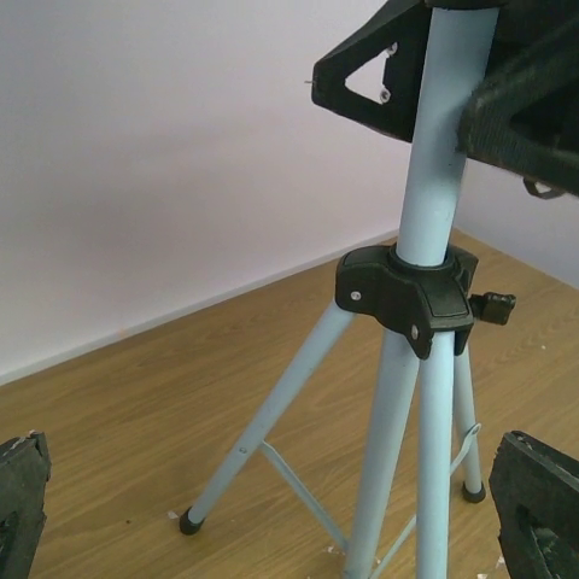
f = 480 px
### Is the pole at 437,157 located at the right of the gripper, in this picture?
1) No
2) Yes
2)

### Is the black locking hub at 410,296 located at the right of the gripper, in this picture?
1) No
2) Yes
2)

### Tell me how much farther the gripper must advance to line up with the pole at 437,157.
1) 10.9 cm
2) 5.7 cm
1)

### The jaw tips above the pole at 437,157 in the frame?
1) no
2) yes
1)

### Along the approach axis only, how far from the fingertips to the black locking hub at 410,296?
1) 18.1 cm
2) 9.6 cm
2)

